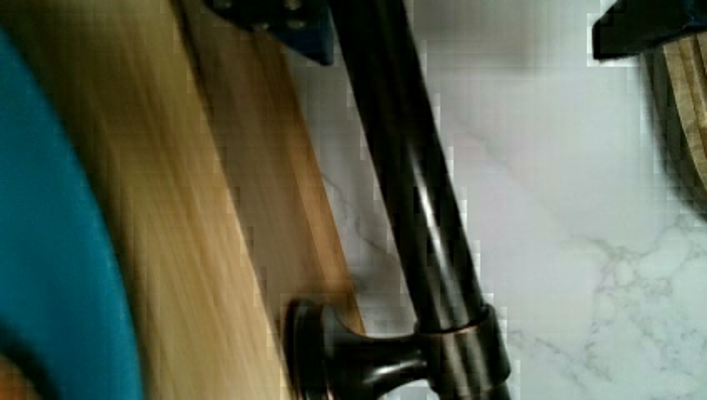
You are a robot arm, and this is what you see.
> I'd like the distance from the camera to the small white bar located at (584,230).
not in frame
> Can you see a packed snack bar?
no
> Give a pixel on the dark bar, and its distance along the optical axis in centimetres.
(407,192), 14.9 cm
